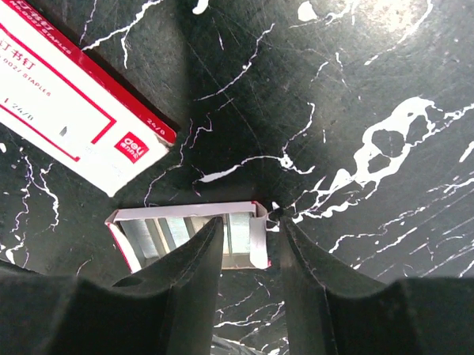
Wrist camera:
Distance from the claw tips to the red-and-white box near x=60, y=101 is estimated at 3.6 inches.
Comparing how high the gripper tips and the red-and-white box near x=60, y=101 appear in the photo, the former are lower.
